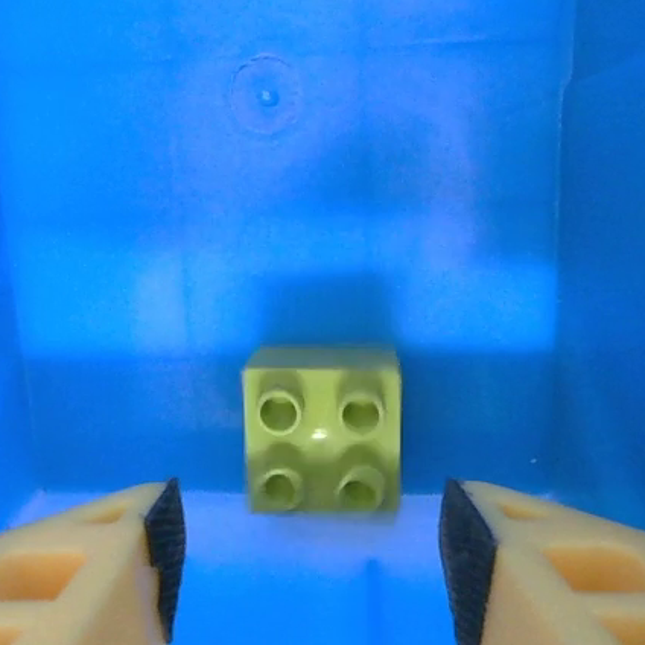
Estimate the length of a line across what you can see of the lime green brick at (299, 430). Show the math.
Physical span ≈ 3.1 cm
Endpoints: (244, 430), (400, 430)
Apparent span = 400 - 244 = 156 px
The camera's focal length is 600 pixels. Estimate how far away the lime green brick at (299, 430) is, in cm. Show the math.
Depth = focal length · physical span / apparent span = 600 · 3.1 / 156 = 11.9 cm
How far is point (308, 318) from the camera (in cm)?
13.6
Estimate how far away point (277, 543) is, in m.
0.150
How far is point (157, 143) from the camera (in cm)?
13.1
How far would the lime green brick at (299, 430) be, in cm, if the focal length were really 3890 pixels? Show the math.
Depth = focal length · physical span / apparent span = 3890 · 3.1 / 156 = 77.3 cm
